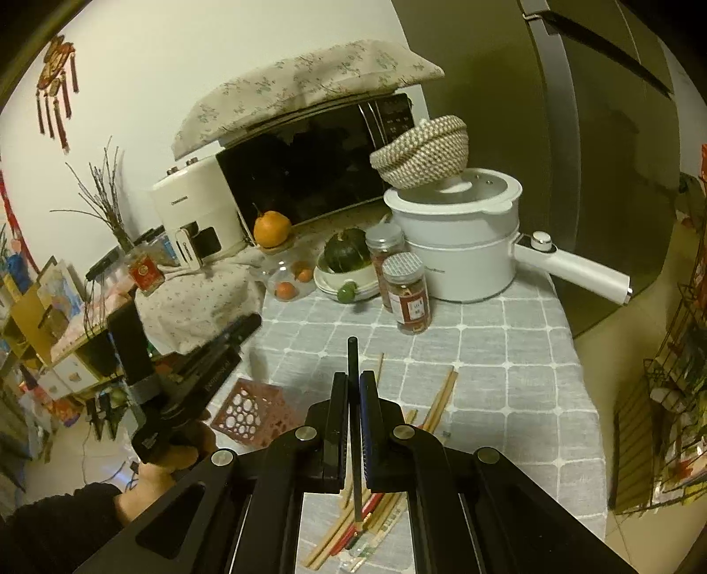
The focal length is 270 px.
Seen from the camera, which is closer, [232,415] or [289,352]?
[232,415]

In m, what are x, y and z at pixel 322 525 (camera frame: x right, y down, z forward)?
(-0.037, 0.241, 0.233)

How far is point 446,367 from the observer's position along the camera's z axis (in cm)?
35.7

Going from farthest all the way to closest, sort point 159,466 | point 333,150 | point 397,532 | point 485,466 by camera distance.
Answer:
point 333,150
point 397,532
point 159,466
point 485,466

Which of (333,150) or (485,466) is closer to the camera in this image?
(485,466)

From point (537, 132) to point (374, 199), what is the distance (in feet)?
1.309

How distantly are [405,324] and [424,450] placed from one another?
0.344 m

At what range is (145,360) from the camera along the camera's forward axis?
148 mm

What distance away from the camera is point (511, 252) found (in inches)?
14.25

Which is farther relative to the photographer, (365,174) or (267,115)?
(365,174)

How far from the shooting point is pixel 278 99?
0.405m

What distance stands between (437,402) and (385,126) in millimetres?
544

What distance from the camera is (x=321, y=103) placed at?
17.55 inches

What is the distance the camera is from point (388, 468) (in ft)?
0.229

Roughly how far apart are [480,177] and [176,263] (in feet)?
2.808

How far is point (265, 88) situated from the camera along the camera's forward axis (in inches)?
15.16

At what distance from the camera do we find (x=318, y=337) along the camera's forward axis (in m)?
0.472

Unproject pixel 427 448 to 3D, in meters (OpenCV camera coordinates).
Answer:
(0.022, 0.042, 0.072)

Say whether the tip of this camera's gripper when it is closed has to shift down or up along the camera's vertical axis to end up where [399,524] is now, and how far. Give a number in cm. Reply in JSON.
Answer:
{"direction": "down", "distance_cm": 18.8}

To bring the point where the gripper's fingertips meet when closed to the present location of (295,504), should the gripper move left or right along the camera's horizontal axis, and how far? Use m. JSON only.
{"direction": "left", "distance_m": 0.017}

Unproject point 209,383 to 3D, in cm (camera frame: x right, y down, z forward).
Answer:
(-10.5, 5.2, 17.1)

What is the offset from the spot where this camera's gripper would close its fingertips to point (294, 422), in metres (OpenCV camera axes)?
(-0.075, 0.100, 0.177)

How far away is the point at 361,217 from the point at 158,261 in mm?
636

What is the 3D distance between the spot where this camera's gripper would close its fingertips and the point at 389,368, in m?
0.265

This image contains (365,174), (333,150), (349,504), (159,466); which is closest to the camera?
(159,466)

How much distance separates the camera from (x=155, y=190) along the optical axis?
520 mm

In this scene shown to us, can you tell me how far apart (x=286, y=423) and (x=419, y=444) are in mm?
255
